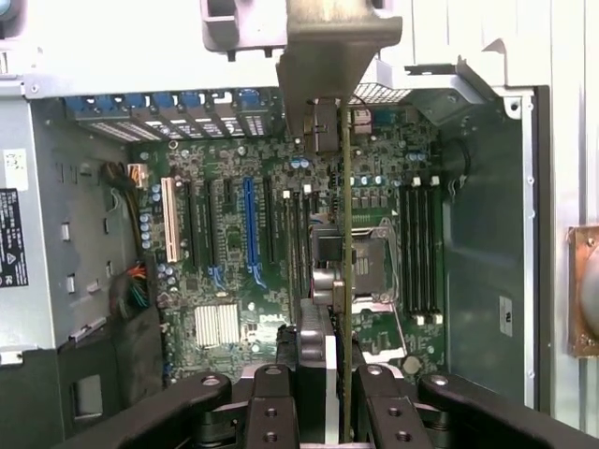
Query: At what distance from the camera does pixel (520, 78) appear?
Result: 24.4 cm.
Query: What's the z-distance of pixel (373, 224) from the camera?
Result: 39.6 cm.
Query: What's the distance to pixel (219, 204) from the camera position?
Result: 38.5 cm.
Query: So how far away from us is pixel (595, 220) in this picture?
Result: 43.2 cm.
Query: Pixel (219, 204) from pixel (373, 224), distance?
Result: 16.5 cm.
